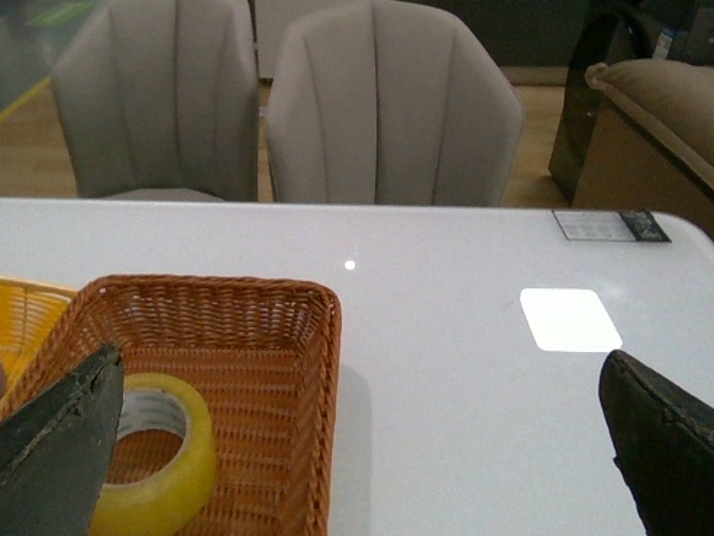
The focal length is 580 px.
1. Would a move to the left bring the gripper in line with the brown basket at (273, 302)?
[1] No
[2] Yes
[2] Yes
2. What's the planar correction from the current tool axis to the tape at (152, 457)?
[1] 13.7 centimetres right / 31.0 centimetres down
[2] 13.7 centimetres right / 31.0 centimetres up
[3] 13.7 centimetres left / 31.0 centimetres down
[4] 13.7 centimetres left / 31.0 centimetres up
[3] 13.7 centimetres left / 31.0 centimetres down
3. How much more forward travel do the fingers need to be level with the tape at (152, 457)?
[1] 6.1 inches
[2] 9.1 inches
[2] 9.1 inches
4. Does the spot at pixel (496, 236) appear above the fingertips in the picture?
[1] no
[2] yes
[2] yes
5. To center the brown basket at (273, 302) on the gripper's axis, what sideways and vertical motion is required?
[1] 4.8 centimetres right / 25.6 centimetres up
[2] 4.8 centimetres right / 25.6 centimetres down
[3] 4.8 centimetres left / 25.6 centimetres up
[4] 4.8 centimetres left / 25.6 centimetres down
[4] 4.8 centimetres left / 25.6 centimetres down
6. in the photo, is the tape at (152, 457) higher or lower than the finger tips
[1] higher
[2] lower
[2] lower
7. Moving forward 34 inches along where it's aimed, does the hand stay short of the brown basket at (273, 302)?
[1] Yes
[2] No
[2] No
